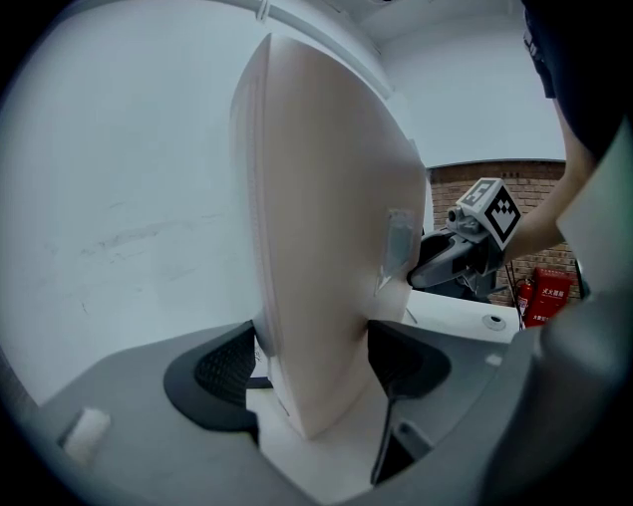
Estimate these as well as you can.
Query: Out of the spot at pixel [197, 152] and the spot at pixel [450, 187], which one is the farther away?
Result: spot at pixel [450, 187]
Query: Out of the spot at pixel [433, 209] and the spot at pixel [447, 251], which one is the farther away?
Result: spot at pixel [433, 209]
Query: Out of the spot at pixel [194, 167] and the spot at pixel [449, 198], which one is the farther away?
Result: spot at pixel [449, 198]
